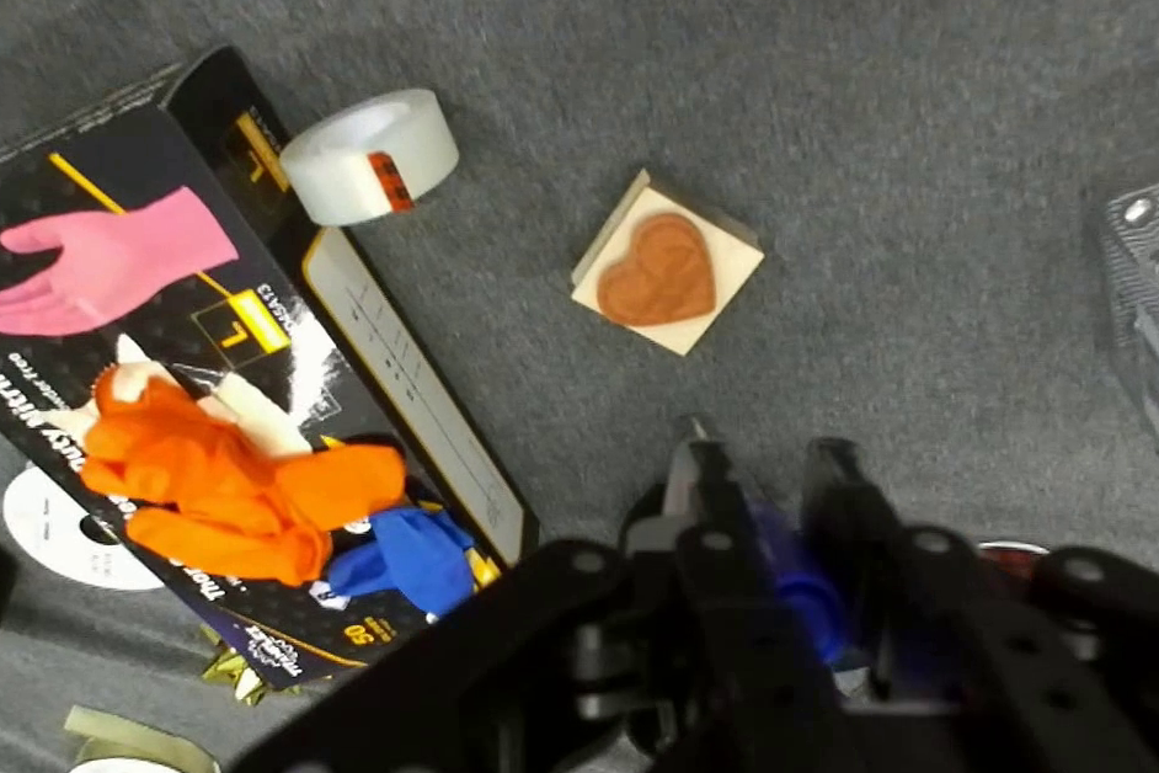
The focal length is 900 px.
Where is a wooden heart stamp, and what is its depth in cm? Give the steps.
Location: (657, 283)
Opposite edges: (598, 284), (709, 258)
Size in the image = sqrt((709 - 598)^2 + (284 - 258)^2) = 114 px
Real size ≈ 4.1 cm
Distance from the camera = focal length * real size / size in the image = 900 * 4.1 / 114 = 32.4 cm
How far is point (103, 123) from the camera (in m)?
0.26
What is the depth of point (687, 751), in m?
0.09
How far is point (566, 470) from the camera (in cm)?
42.0
